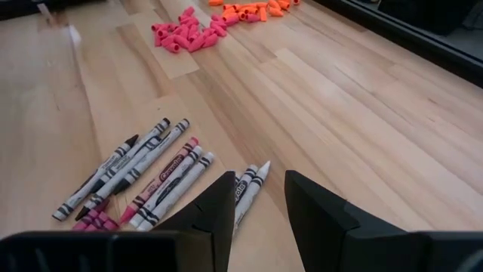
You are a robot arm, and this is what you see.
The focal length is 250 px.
On the wrist camera, does the arm need to shift up or down to be pointed dead at the pink crayon located at (143, 196)? Use a full sentence.
For the jaws to point directly at the pink crayon located at (143, 196), the camera frame direction is down.
side-to-side offset of the pink crayon located at (143, 196) from fingertips
Use a full sentence.
The side-to-side move that centers the gripper on the pink crayon located at (143, 196) is 8.6 centimetres left.
What is the depth gap between the gripper fingertips and the pink crayon located at (143, 196), along the approach direction only? Use a full sentence.
The approach-axis offset between the TCP and the pink crayon located at (143, 196) is 6.7 centimetres.
